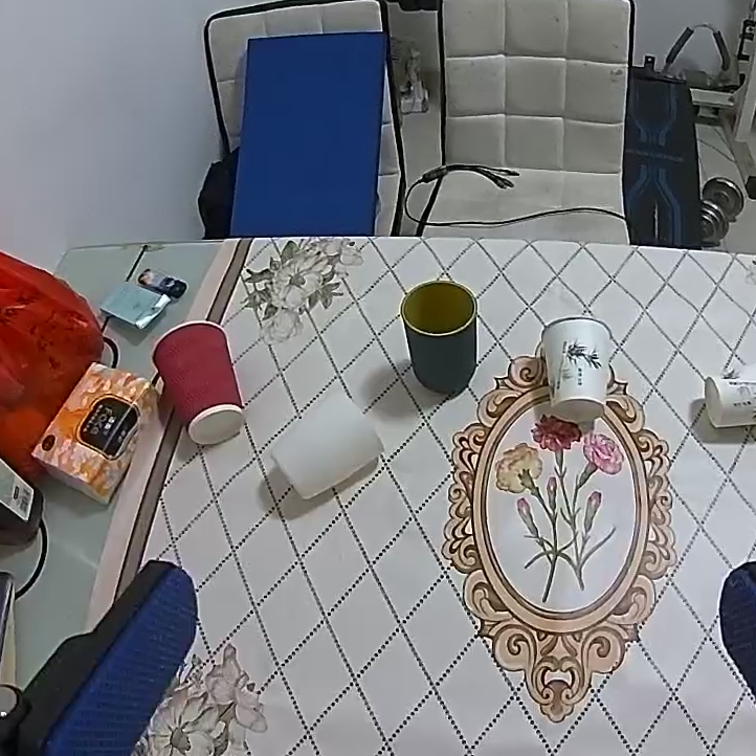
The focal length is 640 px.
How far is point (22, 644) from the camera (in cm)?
51.3
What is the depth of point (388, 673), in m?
0.51
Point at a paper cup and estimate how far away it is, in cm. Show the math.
Pixel: (574, 342)
Edge pixels: (574, 317), (584, 428)
Span in pixels = sqrt((584 - 574)^2 + (428 - 317)^2) = 111 px
True span ≈ 11.2 cm
Depth = focal length * true span / span in pixels = 640 * 11.2 / 111 = 64.6 cm
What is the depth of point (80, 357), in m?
0.67
